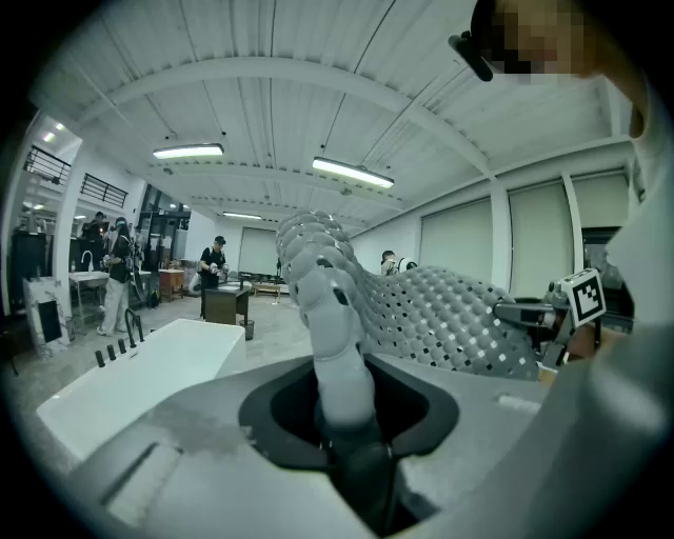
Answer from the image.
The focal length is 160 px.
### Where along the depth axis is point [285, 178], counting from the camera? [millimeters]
2424

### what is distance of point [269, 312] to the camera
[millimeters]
3604

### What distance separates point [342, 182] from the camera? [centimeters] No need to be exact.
269

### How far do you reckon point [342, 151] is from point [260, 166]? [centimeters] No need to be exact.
146

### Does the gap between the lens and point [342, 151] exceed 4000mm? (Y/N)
N

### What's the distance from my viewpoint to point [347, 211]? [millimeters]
4091

